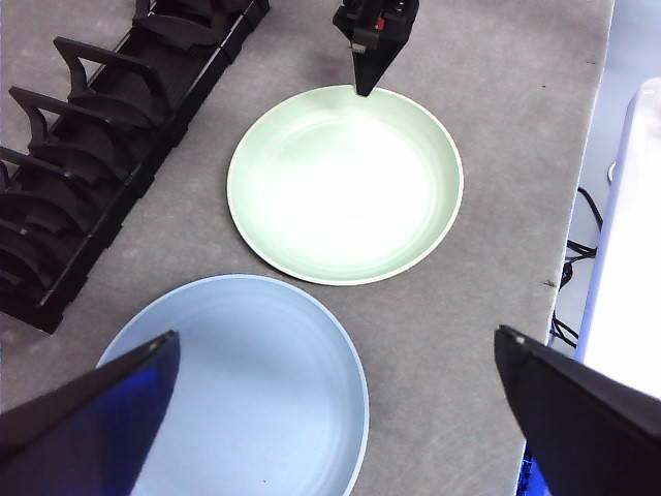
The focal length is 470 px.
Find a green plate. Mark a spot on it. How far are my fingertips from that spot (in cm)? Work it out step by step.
Where the fingertips would meet: at (338, 343), depth ≈ 13.3 cm
Green plate: at (345, 181), depth ≈ 42.3 cm
Ahead = object depth - fingertip depth = 42.3 - 13.3 = 29.0 cm
Right of the fingertips ≈ 0.6 cm
Down from the fingertips ≈ -8.8 cm
Distance = sqrt(ahead^2 + right^2 + down^2) = sqrt(29.0^2 + 0.6^2 + (-8.8)^2) = 30.3 cm
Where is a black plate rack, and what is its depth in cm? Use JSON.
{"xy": [90, 164], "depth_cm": 41.7}
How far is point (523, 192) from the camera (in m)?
0.407
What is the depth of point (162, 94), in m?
0.425
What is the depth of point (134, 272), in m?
0.398
